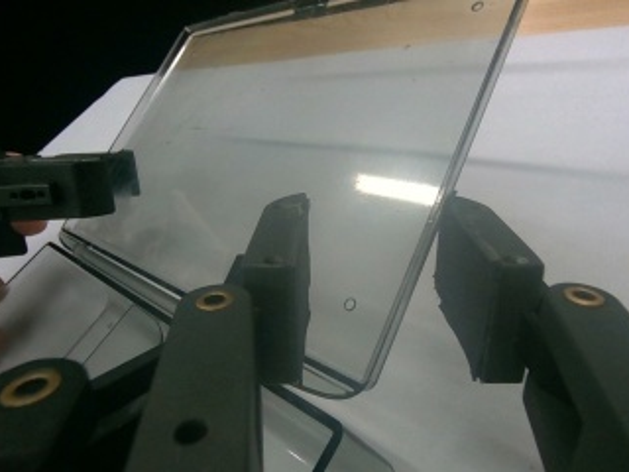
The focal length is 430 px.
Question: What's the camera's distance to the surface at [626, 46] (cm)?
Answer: The surface at [626, 46] sits about 17.1 cm away.

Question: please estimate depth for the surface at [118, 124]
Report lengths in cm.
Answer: 41.2 cm, roughly.

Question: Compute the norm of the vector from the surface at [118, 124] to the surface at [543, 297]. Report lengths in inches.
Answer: Roughly 16.7 in.

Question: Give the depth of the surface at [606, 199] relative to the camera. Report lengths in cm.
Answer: The depth is 13.3 cm.

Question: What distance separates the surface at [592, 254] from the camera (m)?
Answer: Estimated at 0.124 m.

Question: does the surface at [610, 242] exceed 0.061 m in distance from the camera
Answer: yes

